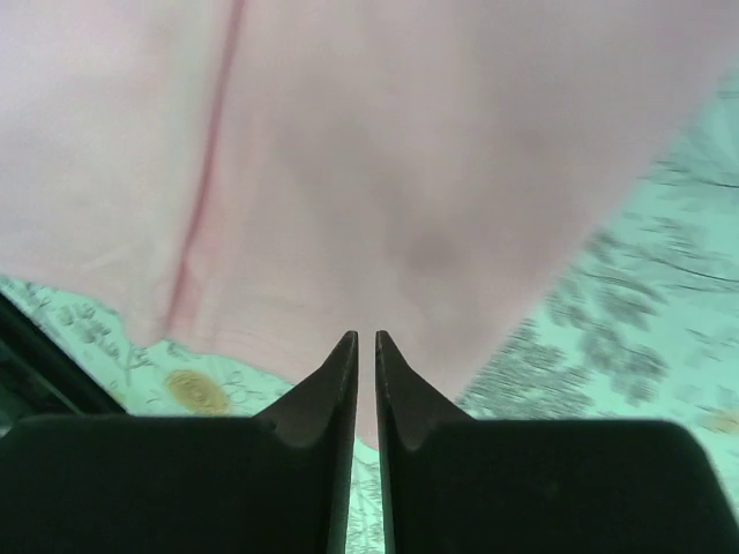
Operator: Does the TCP fall short of the pink cloth near (268, 178) after 10 cm along its heading?
Robot: No.
Operator: Left of the end effector or right of it, where's the pink cloth near (268, 178)?
Robot: Left.
